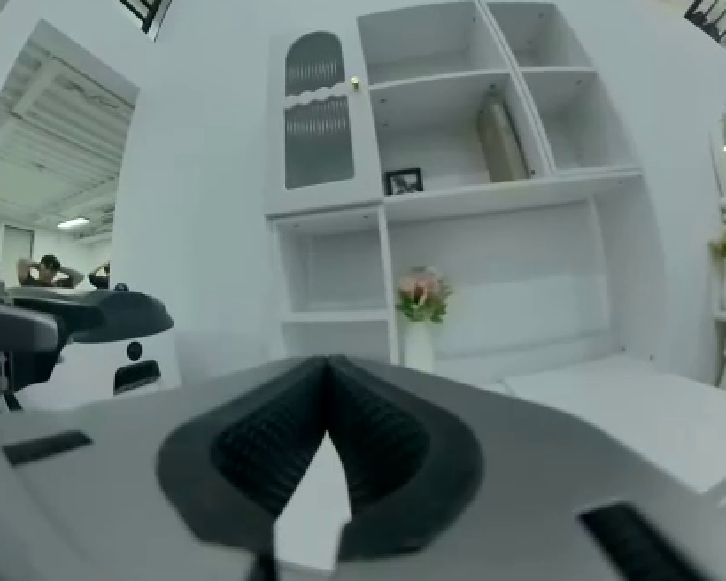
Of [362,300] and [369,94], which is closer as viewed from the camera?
[369,94]

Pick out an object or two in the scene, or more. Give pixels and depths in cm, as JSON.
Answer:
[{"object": "cabinet door", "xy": [319, 116], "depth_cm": 58.1}]

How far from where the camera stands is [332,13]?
801mm

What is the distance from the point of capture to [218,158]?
2.970ft

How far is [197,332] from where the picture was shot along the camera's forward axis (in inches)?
37.53

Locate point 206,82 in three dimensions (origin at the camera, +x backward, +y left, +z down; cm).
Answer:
(-91.2, 77.1, -100.4)

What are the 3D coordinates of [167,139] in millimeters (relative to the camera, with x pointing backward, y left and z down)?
(-961, 973, -713)

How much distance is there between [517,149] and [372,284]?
0.55m

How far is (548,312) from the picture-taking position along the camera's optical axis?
76.3 cm

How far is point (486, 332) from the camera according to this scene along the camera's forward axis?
0.79m

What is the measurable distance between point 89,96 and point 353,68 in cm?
229.4

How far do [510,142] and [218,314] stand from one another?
1102 millimetres

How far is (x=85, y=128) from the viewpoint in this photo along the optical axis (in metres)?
1.36

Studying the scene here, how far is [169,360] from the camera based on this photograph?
2.372 ft

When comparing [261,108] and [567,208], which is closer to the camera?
[567,208]

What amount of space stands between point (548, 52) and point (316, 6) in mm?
1070

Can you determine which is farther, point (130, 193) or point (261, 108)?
point (130, 193)

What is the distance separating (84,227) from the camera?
3612mm
